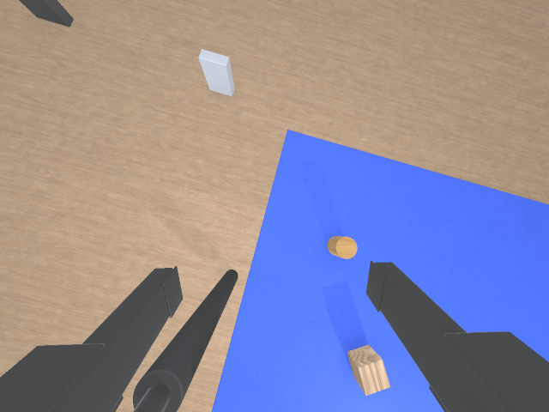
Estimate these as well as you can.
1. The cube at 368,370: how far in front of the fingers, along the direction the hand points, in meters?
~0.162 meters.
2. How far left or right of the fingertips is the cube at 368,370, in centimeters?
Right 17.8 centimeters.
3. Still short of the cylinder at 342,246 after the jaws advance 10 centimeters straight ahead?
Yes.
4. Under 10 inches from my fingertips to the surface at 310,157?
No.
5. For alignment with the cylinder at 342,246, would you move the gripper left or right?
Right.
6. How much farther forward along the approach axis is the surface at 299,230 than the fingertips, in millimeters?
~306 millimeters.
